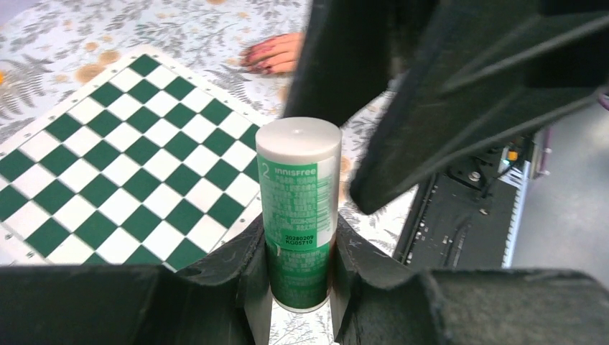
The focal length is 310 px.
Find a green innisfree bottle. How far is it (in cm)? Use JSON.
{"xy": [297, 193], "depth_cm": 8.0}
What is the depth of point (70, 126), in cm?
43.0
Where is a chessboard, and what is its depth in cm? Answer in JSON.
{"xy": [122, 165], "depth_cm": 41.3}
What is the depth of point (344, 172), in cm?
44.7
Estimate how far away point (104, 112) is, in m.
0.44
